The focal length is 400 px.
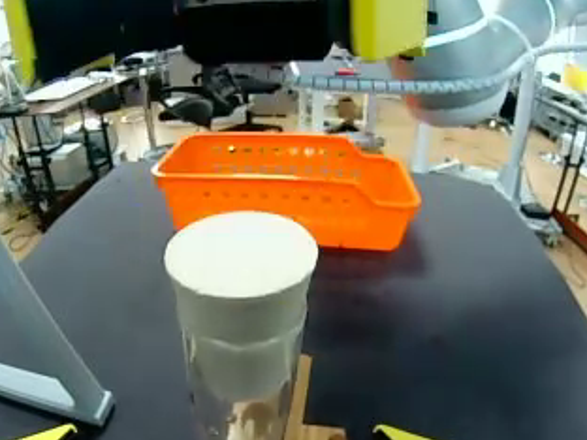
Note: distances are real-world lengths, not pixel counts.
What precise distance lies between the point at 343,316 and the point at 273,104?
369.3 cm

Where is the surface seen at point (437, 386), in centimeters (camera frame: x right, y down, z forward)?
(12.1, 12.8, 28.9)

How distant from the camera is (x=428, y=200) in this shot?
1.908 feet

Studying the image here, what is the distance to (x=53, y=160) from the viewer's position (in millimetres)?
2158

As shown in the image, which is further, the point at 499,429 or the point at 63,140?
the point at 63,140

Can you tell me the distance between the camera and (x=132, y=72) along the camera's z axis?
6.994 feet

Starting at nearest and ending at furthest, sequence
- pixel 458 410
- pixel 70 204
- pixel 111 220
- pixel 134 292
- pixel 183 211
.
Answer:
pixel 458 410
pixel 134 292
pixel 183 211
pixel 111 220
pixel 70 204

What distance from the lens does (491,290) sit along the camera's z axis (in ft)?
1.31

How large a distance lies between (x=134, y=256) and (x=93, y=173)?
231.2 centimetres

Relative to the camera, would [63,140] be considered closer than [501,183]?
No

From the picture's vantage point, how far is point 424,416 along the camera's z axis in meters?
0.26

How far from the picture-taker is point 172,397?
26.8cm

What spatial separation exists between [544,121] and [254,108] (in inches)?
145.09

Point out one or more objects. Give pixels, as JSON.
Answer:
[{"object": "white-capped glass tube", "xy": [243, 352]}]

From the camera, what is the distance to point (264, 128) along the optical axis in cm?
315.1

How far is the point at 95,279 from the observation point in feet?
1.27

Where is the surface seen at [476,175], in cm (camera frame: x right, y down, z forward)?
(119.7, -32.1, 240.7)

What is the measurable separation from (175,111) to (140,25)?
2.19m
